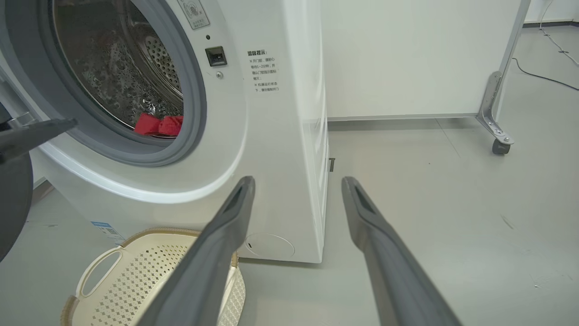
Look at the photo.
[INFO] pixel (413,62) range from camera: 71 centimetres
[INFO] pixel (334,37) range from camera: 71 centimetres
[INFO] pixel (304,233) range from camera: 40 centimetres
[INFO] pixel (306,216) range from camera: 37 centimetres
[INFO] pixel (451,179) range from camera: 63 centimetres
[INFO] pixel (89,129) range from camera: 38 centimetres
